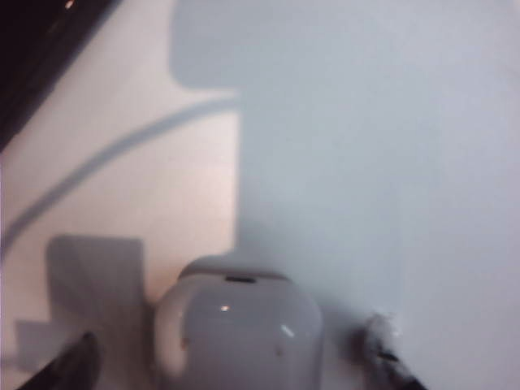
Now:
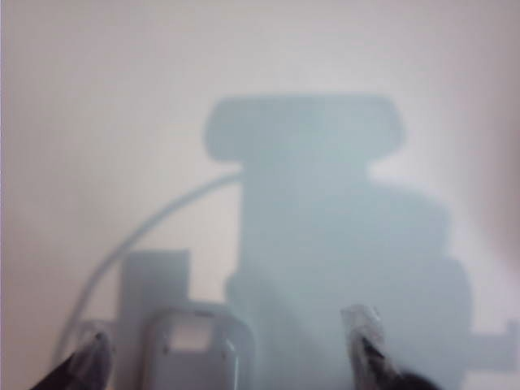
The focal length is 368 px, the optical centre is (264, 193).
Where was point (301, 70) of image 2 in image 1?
out of view
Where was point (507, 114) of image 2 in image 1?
out of view
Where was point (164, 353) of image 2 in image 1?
moved
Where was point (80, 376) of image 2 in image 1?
on the gripper
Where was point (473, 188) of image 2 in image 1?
out of view
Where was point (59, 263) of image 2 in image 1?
out of view
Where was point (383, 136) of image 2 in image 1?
out of view
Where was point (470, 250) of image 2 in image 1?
out of view
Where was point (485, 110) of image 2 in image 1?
out of view
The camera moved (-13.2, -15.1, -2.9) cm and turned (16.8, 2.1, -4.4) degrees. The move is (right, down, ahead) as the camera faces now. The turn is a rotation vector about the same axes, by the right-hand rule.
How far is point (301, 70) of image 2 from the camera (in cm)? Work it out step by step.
Same point in image 1: out of view, so can't triangulate
Estimated depth ≈ 15.8 cm
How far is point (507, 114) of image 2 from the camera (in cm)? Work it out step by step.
Same point in image 1: out of view, so can't triangulate
Estimated depth ≈ 15.0 cm
